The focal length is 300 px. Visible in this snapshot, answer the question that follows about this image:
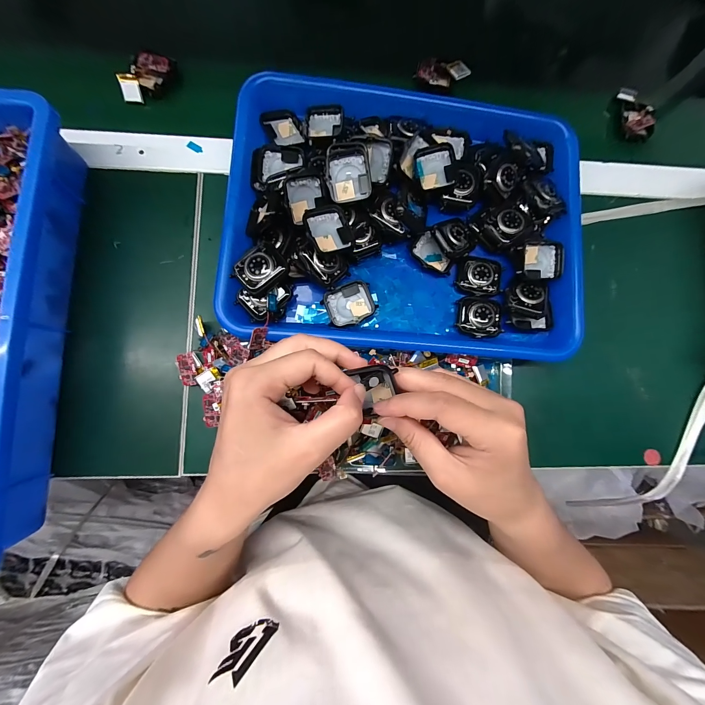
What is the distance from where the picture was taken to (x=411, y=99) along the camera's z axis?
305 mm

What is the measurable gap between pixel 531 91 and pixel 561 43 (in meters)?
0.082

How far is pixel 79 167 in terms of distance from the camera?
285 millimetres

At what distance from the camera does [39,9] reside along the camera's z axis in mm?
1006

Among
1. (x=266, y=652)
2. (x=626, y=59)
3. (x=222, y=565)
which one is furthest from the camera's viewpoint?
(x=626, y=59)

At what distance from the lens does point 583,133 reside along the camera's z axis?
0.696 metres

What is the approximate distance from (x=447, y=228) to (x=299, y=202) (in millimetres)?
136

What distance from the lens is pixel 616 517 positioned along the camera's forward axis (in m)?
0.603

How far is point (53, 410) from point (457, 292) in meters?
0.380

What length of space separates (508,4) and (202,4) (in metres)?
1.971

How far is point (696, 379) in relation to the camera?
12.52 inches

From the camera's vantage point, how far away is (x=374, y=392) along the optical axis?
0.214 metres

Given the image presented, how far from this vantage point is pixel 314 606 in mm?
185

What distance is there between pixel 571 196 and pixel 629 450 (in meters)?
0.260

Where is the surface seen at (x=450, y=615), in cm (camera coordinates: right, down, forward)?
(6.2, 16.6, 19.1)

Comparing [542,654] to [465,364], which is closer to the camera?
[542,654]

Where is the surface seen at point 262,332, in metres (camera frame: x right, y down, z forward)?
(-0.073, -0.016, 0.245)

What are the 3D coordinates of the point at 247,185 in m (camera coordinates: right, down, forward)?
(-0.095, -0.151, 0.274)

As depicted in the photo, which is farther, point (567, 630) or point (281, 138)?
point (281, 138)

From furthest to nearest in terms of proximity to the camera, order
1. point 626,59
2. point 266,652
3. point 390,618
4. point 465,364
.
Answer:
point 626,59 → point 465,364 → point 390,618 → point 266,652

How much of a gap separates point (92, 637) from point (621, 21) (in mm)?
1114

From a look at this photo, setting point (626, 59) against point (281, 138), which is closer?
point (281, 138)

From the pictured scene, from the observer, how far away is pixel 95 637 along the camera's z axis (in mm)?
225
